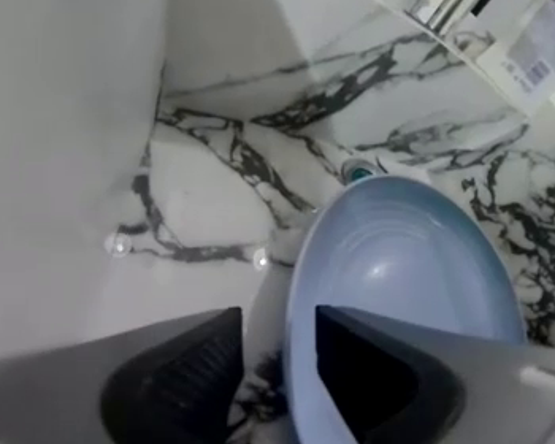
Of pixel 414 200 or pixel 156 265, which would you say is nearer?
pixel 156 265

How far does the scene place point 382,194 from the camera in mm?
161

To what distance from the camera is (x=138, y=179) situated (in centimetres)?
14.1

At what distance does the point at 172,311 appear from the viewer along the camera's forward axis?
11.8cm

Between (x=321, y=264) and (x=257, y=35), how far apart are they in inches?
5.95

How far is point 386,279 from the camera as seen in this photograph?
0.515 feet

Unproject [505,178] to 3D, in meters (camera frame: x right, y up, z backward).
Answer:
(0.295, 0.048, -0.233)

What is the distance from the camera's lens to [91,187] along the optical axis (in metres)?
0.086

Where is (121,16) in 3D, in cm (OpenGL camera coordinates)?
(-6.1, 7.7, -6.2)

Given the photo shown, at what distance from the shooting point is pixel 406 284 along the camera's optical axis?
0.529ft

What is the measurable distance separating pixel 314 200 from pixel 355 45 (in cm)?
12.0

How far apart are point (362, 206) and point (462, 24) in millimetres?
240

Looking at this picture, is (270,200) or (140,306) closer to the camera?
(140,306)

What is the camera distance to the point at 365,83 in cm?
16.2

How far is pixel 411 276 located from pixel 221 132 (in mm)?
187

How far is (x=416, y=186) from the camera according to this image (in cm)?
17.0

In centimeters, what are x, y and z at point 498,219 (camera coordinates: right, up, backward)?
(28.6, -0.5, -24.2)

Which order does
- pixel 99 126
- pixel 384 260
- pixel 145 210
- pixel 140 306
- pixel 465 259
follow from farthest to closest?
1. pixel 465 259
2. pixel 384 260
3. pixel 145 210
4. pixel 140 306
5. pixel 99 126

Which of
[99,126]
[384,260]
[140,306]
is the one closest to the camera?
[99,126]

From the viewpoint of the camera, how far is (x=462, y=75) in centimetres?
14.6

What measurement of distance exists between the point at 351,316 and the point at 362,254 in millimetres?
70

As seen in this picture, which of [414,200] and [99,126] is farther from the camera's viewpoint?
[414,200]

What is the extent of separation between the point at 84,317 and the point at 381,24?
0.797ft
